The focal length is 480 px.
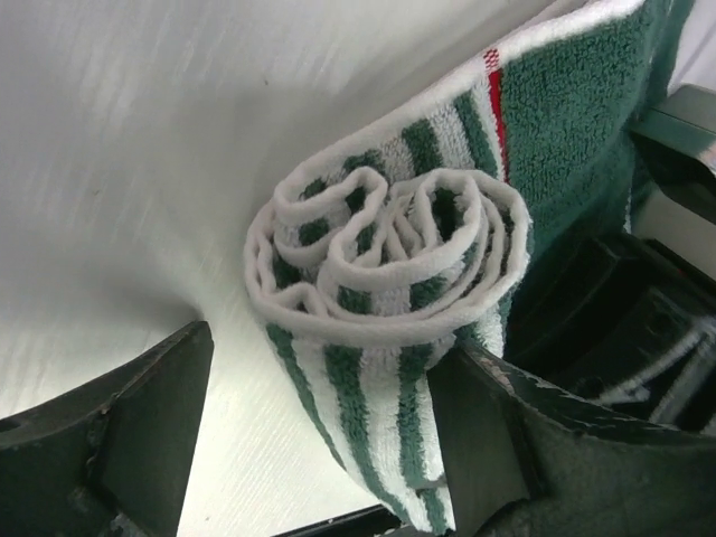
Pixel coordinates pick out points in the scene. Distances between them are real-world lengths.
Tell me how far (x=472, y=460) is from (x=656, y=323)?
0.109m

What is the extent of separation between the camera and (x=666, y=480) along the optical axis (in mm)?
50

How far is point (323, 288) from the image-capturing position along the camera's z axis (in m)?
0.122

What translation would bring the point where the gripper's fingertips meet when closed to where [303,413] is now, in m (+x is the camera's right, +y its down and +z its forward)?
(-0.011, 0.044, 0.060)

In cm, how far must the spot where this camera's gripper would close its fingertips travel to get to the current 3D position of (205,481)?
9.7

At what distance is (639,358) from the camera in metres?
0.175

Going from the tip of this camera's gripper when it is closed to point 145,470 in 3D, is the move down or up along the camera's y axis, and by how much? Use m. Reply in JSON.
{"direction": "down", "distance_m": 0.020}

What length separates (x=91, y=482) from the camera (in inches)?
2.69

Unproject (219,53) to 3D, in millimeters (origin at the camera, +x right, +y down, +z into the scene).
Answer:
(-30, -47, 103)

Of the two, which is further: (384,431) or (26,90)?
(384,431)

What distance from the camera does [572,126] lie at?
17.0 centimetres

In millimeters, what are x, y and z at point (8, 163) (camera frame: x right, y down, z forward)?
(-69, -21, 90)

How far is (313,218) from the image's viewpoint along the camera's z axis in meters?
0.127

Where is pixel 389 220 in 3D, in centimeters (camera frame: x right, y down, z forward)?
(0.8, -1.3, 12.9)

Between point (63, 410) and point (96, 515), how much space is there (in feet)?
0.061

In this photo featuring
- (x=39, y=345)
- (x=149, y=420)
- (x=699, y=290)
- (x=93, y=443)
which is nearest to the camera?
(x=93, y=443)

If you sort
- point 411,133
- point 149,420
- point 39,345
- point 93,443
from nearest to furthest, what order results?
point 93,443 < point 149,420 < point 39,345 < point 411,133

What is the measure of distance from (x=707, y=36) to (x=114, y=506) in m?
0.289

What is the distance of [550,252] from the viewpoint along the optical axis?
0.670 ft

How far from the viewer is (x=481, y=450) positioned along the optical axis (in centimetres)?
9.8

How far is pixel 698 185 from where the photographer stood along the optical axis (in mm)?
170

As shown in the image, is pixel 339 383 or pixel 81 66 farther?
pixel 339 383

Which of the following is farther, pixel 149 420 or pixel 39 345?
pixel 39 345

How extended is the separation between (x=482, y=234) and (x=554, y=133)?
0.203ft

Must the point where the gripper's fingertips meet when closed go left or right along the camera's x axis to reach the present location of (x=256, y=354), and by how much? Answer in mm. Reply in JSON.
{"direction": "left", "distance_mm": 23}

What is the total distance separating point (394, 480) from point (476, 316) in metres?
0.078

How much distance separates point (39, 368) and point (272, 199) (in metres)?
0.075
